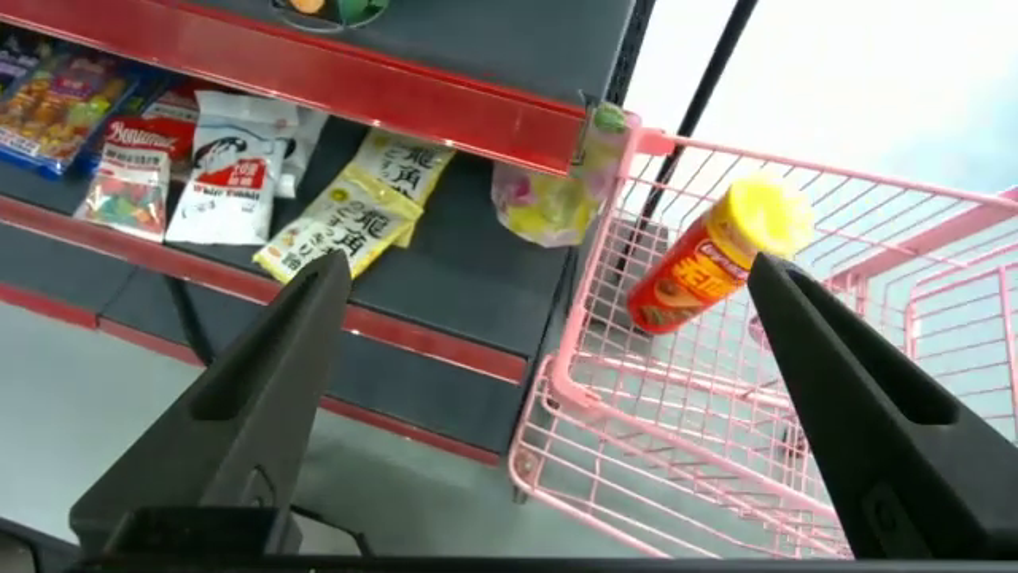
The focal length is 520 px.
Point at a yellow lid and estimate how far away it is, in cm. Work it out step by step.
Position in the image: (772, 214)
Edges: (729, 193), (810, 237)
Apparent size = √((810 - 729)² + (237 - 193)²) = 92 px
Real size ≈ 6.9 cm
Depth = focal length · real size / apparent size = 520 · 6.9 / 92 = 39.0 cm
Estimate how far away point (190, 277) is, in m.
0.71
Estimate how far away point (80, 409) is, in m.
1.09
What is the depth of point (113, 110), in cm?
74.7
